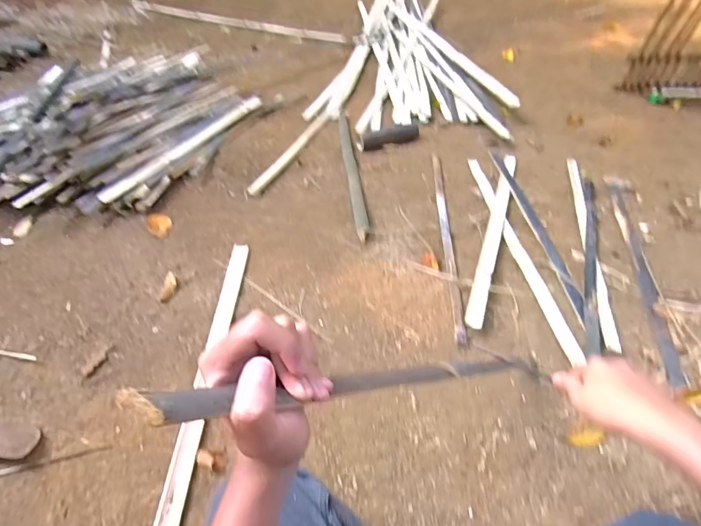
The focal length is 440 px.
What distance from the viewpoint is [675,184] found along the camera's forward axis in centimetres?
152.8

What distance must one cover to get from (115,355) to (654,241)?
4.902 feet

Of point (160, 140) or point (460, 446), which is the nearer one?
point (460, 446)

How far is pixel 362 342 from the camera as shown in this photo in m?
1.01

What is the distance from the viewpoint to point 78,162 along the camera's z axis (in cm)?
141.9

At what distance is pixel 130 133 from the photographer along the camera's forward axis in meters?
1.61

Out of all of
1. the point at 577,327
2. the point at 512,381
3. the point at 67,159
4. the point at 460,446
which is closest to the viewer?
the point at 460,446

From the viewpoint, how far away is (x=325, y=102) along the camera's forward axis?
2.05m

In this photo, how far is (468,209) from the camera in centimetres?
138.8

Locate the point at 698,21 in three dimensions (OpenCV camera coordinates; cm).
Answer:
(159.6, -110.7, 200.8)

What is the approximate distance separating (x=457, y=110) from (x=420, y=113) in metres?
0.17

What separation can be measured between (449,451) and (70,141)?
1544mm

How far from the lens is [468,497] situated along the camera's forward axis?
75.2 cm

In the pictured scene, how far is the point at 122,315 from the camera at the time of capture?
1084 mm

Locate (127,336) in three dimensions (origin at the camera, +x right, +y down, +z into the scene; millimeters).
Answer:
(-529, 173, 1039)

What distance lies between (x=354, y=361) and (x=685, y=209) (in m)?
1.22

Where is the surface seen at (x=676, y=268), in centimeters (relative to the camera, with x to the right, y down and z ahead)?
(89.5, 1.6, 120.2)

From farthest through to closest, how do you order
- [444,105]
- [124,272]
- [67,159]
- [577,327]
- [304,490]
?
[444,105] > [67,159] > [124,272] > [577,327] > [304,490]

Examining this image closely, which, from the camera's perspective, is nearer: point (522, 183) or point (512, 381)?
point (512, 381)

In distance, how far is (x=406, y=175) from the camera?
1.55m

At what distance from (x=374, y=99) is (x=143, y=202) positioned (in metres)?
1.19

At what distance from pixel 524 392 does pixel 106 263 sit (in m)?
1.10

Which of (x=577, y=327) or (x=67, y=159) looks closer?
(x=577, y=327)
